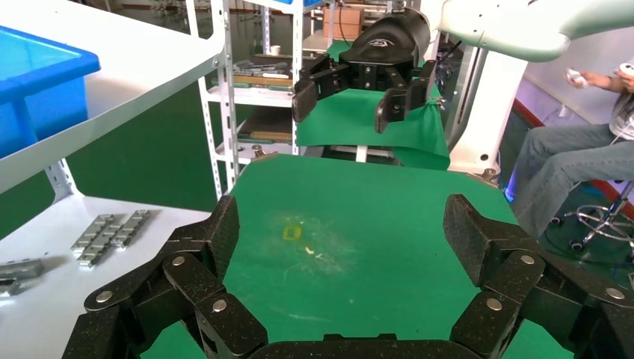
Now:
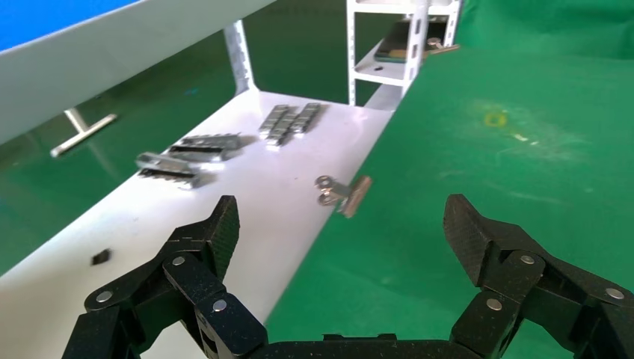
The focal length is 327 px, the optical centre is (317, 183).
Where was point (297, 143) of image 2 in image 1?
[116, 260]
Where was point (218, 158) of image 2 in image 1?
[7, 293]
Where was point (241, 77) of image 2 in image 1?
[60, 183]
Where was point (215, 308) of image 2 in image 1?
on the gripper
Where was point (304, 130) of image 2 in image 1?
[126, 244]
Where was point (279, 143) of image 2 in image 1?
[94, 263]
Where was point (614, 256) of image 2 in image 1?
out of view
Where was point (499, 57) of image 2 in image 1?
[307, 166]
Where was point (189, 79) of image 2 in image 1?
hidden
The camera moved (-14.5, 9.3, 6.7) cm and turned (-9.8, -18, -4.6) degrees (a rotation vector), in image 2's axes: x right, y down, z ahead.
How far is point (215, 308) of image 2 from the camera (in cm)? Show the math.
Match in image 1: it moves with the camera, so can't triangulate
Depth by eye: about 8.7 cm
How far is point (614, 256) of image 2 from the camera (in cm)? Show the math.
Match in image 1: out of view, so can't triangulate
Depth by eye: about 33.2 cm
